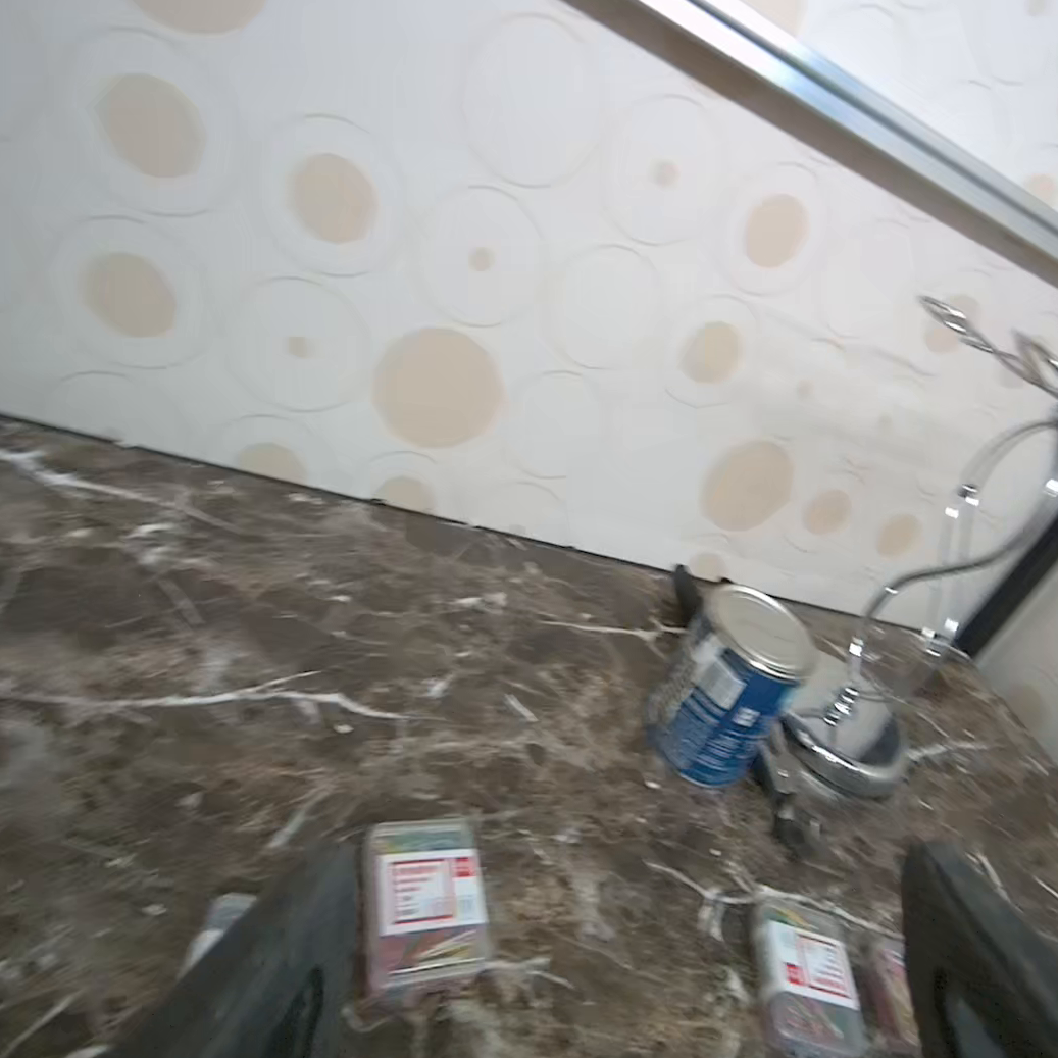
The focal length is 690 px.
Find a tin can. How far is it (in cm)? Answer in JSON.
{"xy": [744, 663], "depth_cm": 44.7}
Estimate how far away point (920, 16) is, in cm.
52.0
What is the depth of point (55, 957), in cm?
26.8
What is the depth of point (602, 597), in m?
0.605
